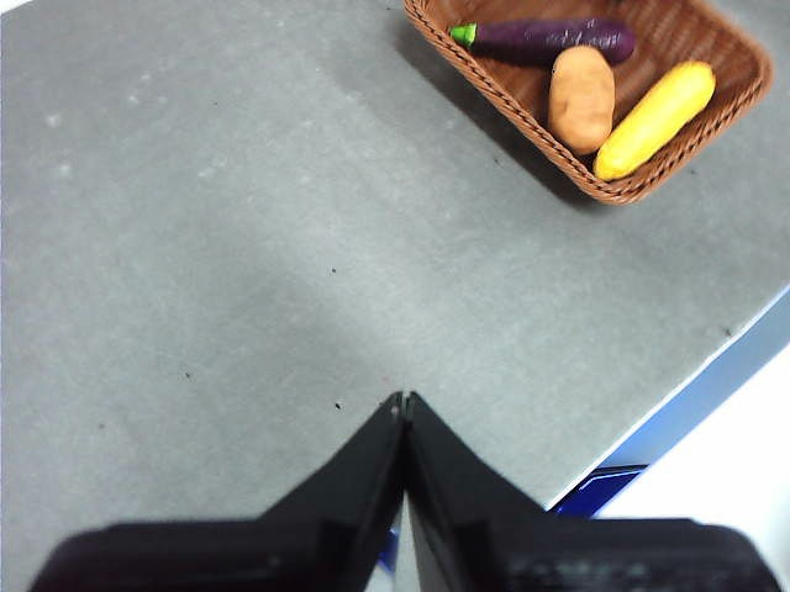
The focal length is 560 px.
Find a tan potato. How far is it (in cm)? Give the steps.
Pixel: (583, 77)
Edge pixels: (549, 99), (614, 99)
Size in the image = 614 − 549 = 65 px
Physical size ≈ 5.3 cm
Distance = focal length × physical size ÷ size in the image = 560 × 5.3 ÷ 65 = 45.7 cm
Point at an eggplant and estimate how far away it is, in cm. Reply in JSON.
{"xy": [527, 42], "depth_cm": 52.7}
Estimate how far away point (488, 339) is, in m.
0.46
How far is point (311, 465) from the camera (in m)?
0.42
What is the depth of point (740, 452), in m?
0.47
